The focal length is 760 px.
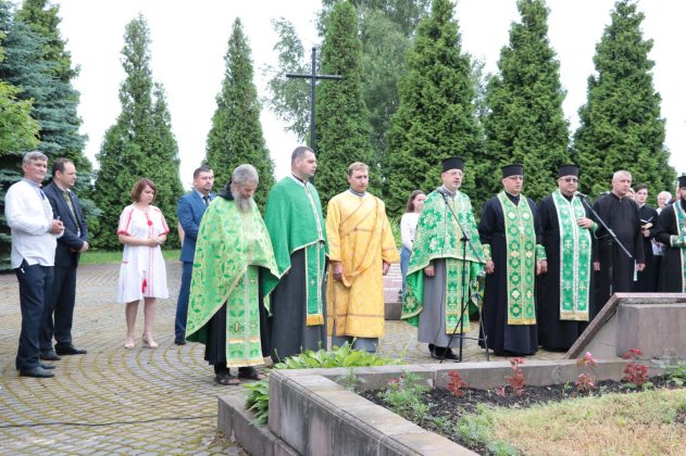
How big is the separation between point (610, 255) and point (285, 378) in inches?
246

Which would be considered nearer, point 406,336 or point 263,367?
point 263,367

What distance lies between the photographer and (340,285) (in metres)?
7.92

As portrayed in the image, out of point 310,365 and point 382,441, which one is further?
point 310,365

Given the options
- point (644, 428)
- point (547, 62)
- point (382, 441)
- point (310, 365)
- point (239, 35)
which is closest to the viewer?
point (382, 441)

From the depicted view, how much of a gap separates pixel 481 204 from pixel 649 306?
1942 cm

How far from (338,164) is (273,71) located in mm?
11809

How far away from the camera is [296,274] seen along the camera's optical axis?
7266 millimetres

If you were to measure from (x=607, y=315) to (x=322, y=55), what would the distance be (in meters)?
24.4

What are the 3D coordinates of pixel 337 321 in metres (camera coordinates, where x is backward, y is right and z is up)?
(-7.95, -0.06, -0.99)

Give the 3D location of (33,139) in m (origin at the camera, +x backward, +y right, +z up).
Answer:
(-13.90, -5.68, 1.63)

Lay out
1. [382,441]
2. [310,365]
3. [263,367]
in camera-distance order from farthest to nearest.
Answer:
[263,367], [310,365], [382,441]

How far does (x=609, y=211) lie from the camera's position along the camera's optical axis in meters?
10.1

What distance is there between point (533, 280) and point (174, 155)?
2544 cm

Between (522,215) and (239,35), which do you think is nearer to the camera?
(522,215)

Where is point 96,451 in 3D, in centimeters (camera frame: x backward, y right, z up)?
(-476, -155, -140)

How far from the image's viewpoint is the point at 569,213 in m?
9.45

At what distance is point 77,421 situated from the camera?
18.0 ft

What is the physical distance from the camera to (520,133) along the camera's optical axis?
939 inches

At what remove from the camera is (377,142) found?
3634 cm

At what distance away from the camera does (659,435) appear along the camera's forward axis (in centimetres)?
386

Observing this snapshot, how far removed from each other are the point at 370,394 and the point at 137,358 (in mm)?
4367

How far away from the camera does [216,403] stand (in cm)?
605
